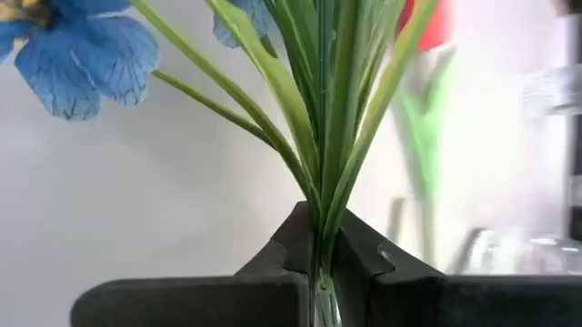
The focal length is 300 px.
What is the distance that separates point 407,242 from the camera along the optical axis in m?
0.238

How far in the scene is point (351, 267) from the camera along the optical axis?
69 mm

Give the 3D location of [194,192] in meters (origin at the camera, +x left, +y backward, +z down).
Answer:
(0.044, -0.131, 0.011)

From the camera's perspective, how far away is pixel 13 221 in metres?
0.094

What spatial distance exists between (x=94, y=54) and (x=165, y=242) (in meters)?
0.075

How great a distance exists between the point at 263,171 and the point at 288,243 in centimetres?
8.2

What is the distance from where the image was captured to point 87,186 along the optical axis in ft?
0.350

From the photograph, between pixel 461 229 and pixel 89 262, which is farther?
pixel 461 229

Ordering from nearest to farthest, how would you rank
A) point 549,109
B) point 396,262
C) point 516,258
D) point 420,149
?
point 396,262, point 420,149, point 516,258, point 549,109

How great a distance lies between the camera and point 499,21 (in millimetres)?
355

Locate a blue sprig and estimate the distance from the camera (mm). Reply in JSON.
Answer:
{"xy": [63, 54], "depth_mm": 96}

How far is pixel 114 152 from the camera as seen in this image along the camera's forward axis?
0.111m

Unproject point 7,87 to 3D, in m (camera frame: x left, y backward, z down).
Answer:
(0.091, -0.093, -0.025)

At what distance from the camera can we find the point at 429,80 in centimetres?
25.4

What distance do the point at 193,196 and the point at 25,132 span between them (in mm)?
61

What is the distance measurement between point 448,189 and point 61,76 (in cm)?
29.5

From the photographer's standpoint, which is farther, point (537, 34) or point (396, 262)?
point (537, 34)

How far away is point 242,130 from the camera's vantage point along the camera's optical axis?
5.69 inches
